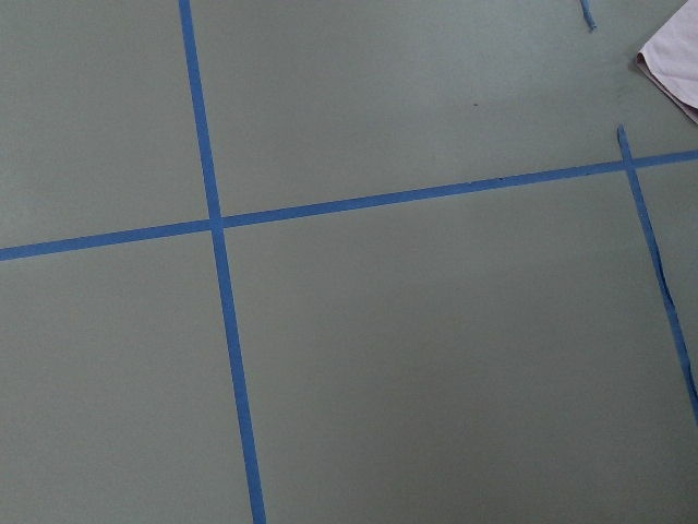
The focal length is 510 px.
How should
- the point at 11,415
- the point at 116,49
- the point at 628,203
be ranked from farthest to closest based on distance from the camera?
1. the point at 628,203
2. the point at 116,49
3. the point at 11,415

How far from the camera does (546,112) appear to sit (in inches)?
19.64

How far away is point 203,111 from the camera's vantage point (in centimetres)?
45.5

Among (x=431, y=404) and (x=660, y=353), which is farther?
(x=660, y=353)

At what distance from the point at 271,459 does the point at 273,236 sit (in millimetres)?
185

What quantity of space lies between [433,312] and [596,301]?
15.6cm

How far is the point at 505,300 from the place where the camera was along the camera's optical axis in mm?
461

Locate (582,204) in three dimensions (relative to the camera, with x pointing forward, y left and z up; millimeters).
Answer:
(487, -224, 58)

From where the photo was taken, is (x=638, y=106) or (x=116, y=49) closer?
(x=116, y=49)

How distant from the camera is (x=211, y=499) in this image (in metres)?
0.40

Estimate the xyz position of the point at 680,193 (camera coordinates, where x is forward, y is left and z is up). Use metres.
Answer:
(0.503, -0.328, 0.071)

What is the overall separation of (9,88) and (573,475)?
59.4 cm

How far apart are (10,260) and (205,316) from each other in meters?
0.16

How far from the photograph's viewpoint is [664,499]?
1.470ft

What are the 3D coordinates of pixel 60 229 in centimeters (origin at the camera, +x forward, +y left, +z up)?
(42.2, 24.1, 2.9)

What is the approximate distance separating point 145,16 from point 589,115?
17.11 inches

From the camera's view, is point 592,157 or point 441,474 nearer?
point 441,474

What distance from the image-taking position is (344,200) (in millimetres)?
458

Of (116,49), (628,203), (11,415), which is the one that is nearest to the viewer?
(11,415)

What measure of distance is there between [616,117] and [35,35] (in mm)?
553

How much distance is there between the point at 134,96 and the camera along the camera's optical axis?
1.475 feet

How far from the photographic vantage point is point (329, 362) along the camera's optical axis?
432 mm

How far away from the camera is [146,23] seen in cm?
46.3
